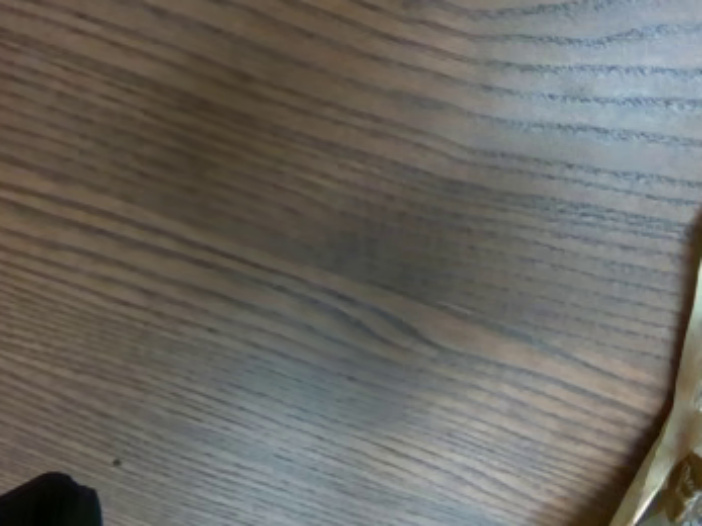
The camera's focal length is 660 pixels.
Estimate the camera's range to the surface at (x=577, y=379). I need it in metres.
About 0.214 metres
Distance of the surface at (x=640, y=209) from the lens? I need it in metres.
About 0.196 metres
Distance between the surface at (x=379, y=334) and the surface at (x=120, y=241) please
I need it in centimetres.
About 9.0 centimetres
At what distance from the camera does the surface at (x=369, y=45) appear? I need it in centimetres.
About 19.5 centimetres
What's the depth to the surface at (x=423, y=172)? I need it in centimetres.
About 20.2 centimetres
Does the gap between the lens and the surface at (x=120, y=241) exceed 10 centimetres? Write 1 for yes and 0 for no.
1
